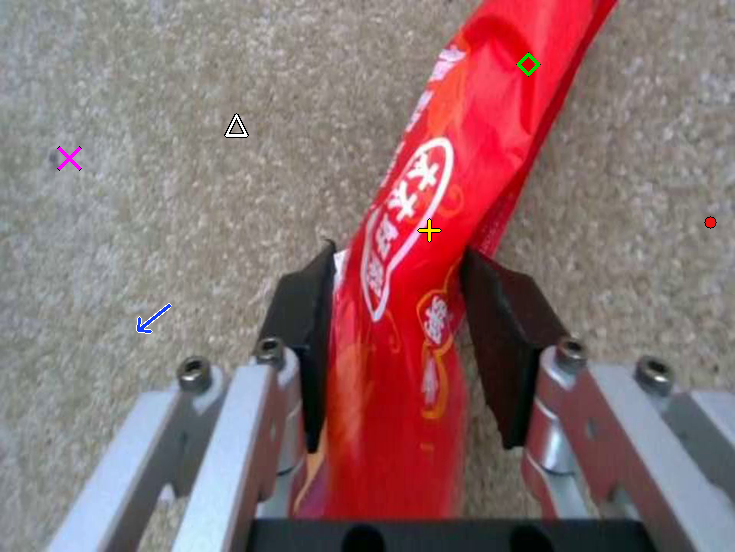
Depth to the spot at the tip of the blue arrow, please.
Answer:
18 cm
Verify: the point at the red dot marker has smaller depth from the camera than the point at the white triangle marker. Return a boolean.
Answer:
true
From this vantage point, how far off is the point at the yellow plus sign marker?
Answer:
11 cm
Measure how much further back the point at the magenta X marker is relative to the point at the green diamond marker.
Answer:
11 cm
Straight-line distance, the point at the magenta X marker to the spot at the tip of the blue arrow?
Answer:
10 cm
